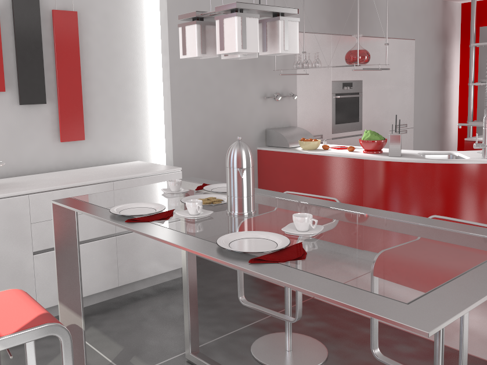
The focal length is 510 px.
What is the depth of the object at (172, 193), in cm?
235.1
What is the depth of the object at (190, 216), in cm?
190.2
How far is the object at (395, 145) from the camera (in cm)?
417.0
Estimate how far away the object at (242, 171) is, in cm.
193.5
